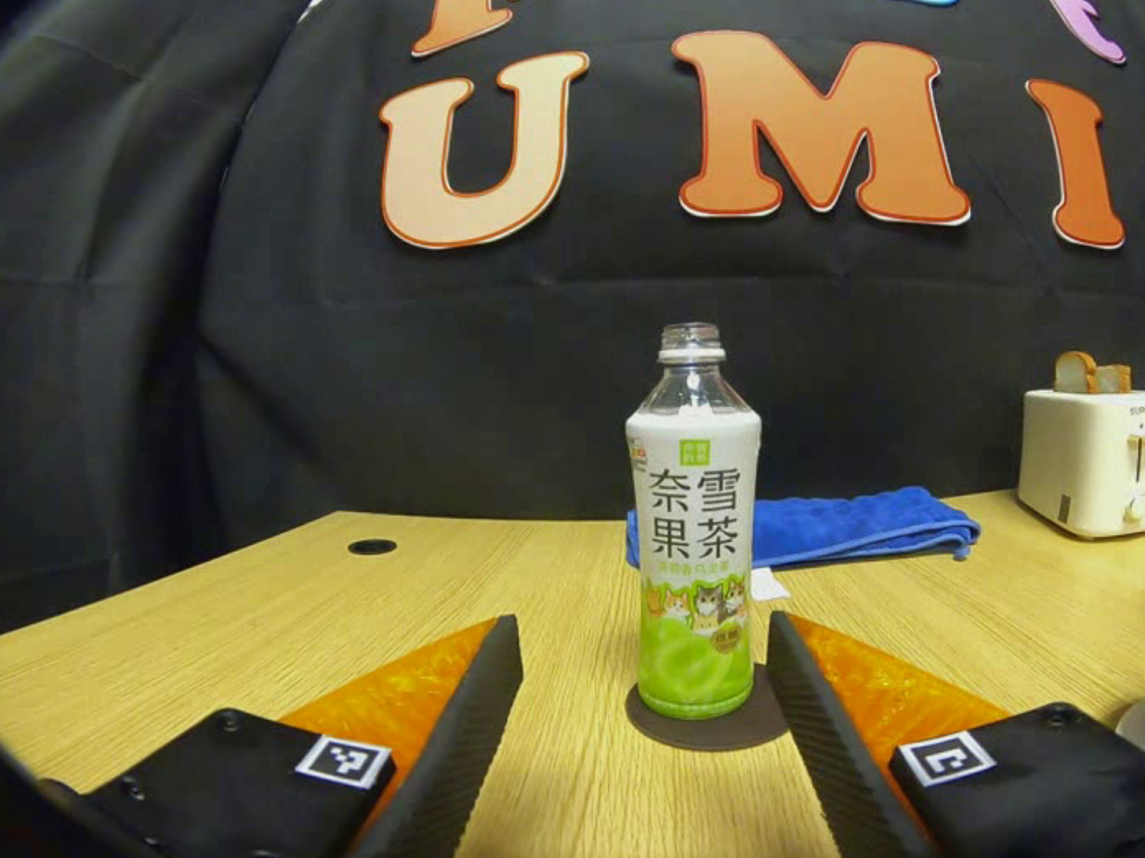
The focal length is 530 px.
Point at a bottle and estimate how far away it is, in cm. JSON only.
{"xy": [694, 430], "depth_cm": 16.2}
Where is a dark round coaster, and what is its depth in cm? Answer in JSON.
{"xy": [745, 727], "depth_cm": 16.2}
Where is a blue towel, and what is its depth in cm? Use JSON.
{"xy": [898, 521], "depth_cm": 35.0}
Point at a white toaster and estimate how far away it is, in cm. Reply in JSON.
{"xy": [1081, 504], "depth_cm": 29.3}
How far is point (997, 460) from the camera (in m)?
0.454
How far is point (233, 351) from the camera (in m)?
0.479
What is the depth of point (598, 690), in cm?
20.3
